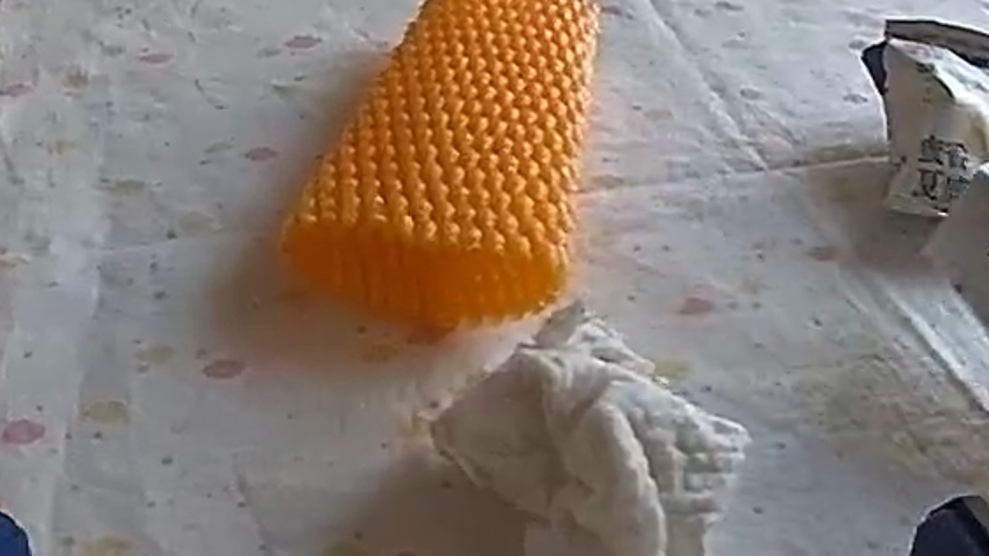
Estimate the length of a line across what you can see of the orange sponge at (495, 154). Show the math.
Real span ≈ 6.2 cm
Edge pixels: (345, 128), (577, 169)
Apparent span = √((577 - 345)² + (169 - 128)²) = 236 px
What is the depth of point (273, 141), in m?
0.314
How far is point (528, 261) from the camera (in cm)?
24.2
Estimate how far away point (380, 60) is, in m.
0.355
